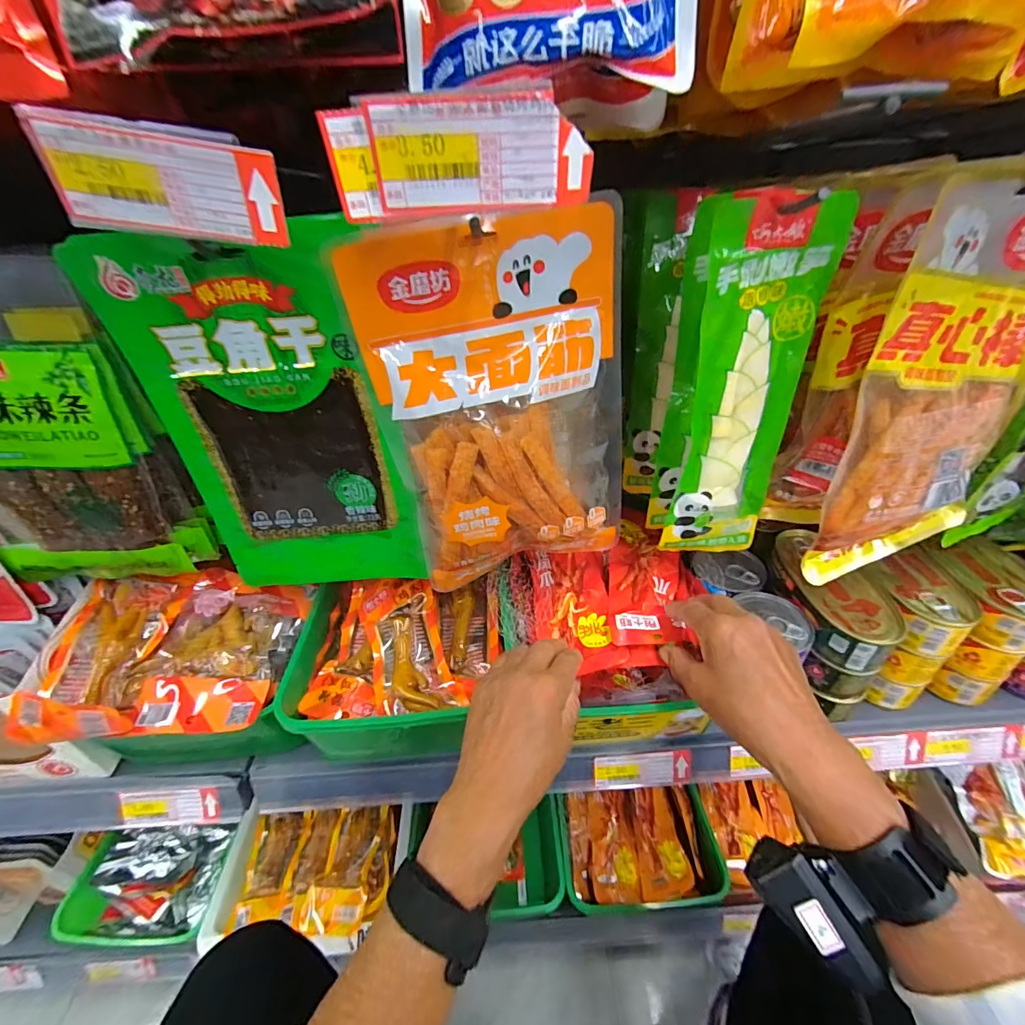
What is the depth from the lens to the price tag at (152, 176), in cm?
20.6
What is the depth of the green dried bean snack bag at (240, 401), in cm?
33.0
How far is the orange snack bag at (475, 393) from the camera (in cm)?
32.1
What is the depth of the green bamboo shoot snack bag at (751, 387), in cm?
33.1
